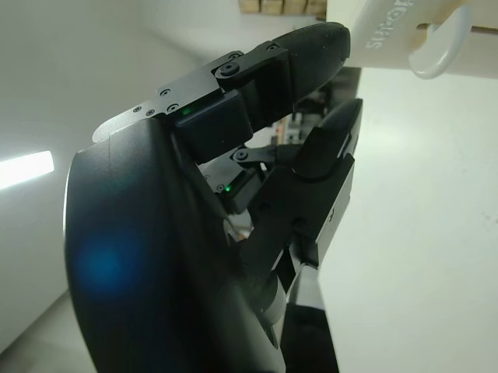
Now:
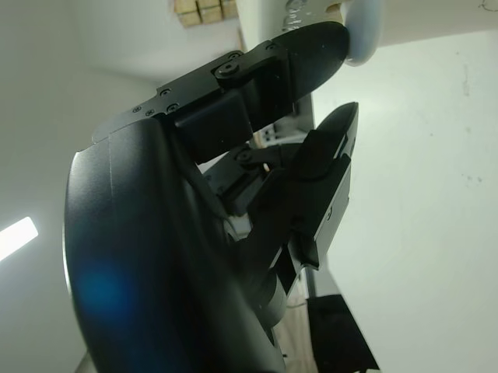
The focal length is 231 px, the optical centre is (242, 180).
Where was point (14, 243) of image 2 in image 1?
[29, 172]
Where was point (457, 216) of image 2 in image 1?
[465, 252]
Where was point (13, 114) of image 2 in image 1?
[61, 51]
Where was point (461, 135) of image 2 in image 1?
[492, 178]
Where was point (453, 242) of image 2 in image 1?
[453, 275]
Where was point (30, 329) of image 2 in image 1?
[22, 254]
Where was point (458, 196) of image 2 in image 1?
[472, 235]
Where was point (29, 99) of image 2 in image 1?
[79, 42]
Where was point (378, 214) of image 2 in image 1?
[387, 236]
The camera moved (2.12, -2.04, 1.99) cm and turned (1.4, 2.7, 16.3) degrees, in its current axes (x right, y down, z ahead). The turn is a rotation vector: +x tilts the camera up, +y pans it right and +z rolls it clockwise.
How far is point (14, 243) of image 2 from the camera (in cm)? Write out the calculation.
Match in image 1: (29, 172)
Lens distortion: too large to triangulate
Estimated depth: about 244.0 cm
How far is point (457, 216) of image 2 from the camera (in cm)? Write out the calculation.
Match in image 1: (465, 252)
Lens distortion: small
With the camera's turn undone = (465, 252) rotated by (-1.4, -2.7, -16.3) degrees = (457, 193)
Disparity in y = 193 - 216 = -23 px
Pixels from centre = 193 - 180 = 13 px
Depth = (focal length * move down - pixels from centre * move ahead) / disparity = (231 * (-2.04) - 13 * 1.99) / (-23) = (-471.24 - 25.87) / (-23) = -497.11 / (-23) = 21.6 cm
